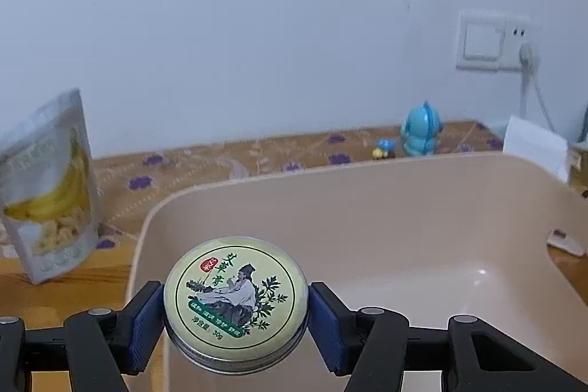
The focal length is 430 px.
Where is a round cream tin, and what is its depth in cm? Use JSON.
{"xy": [236, 296], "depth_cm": 13.2}
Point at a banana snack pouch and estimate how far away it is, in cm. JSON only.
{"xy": [36, 173], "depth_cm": 33.5}
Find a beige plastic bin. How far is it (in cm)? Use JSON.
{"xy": [430, 239], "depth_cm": 32.2}
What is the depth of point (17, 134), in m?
0.313
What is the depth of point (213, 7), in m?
0.487
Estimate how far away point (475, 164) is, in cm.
29.0
